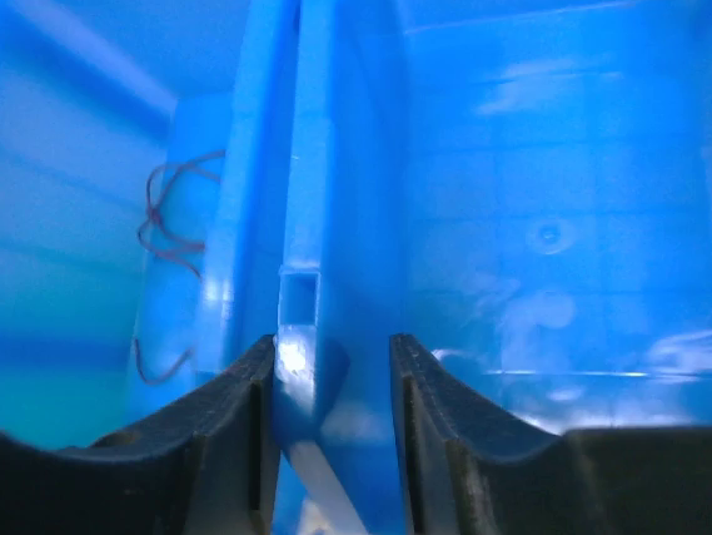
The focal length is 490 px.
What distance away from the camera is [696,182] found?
0.199 metres

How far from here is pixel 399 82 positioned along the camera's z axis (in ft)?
0.764

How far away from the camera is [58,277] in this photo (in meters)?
0.234

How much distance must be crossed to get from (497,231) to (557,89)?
7.2 cm

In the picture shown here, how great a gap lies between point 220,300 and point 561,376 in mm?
140

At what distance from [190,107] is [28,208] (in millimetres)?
115

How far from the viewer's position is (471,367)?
0.684 ft

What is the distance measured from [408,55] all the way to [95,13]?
151 millimetres

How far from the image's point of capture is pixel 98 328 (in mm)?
256

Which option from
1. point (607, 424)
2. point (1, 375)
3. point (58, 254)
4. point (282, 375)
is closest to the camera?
point (282, 375)

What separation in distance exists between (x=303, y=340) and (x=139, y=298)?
0.201 metres

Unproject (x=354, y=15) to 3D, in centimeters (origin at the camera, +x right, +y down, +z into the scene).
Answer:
(0.0, -8.2, 16.3)

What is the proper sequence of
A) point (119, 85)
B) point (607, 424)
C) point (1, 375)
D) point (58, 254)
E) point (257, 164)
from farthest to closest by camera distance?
point (119, 85) → point (58, 254) → point (1, 375) → point (607, 424) → point (257, 164)

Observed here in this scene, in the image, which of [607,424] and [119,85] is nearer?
[607,424]

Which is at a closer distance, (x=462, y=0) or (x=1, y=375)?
(x=1, y=375)

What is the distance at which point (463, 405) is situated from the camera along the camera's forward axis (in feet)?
0.288

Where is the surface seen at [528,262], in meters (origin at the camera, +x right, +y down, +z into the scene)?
(0.075, -0.002, 0.213)

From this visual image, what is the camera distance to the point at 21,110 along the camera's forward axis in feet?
0.712

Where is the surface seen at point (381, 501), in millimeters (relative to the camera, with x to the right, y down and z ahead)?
(8, 77, 159)

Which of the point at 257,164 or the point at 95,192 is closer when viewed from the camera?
the point at 257,164

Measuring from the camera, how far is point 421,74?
0.250m

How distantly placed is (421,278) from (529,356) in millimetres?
58

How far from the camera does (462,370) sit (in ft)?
0.687
